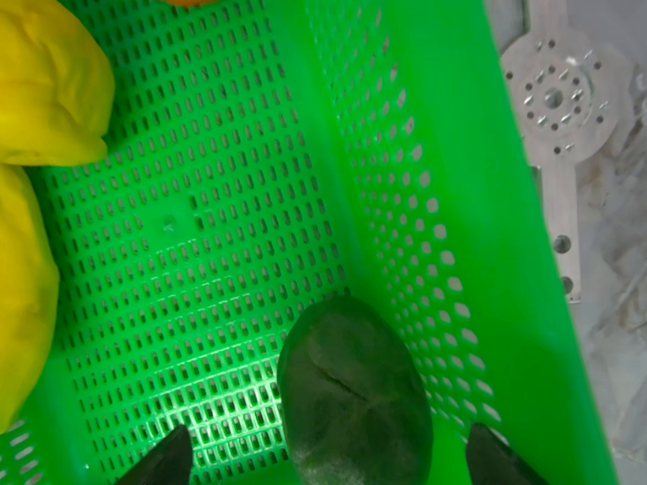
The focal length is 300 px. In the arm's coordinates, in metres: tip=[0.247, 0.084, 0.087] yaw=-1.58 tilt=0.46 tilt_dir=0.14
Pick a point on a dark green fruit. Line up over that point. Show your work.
Dark green fruit: pixel (356, 410)
Going straight down, the gripper lands at: (335, 421)
Gap right in the picture ≈ 0.007 m
Gap up in the picture ≈ 0.004 m
Picture right, in the arm's axes = (cos(yaw), sin(yaw)) = (cos(-1.58), sin(-1.58)) = (-0.009, -1.000)
Picture up, in the arm's axes = (-sin(yaw), cos(yaw)) = (1.000, -0.009)
Move = gap right · picture right + gap up · picture up = 0.007 · (-0.009, -1.000) + 0.004 · (1.000, -0.009) = (0.004, -0.007) m
Goal = tip + move = (0.247, 0.084) + (0.004, -0.007) = (0.251, 0.077) m
Length of the move = √(0.004² + (-0.007)²) = 0.008 m
Already lined up (within 0.02 m)? 0.008 < 0.02, so yes
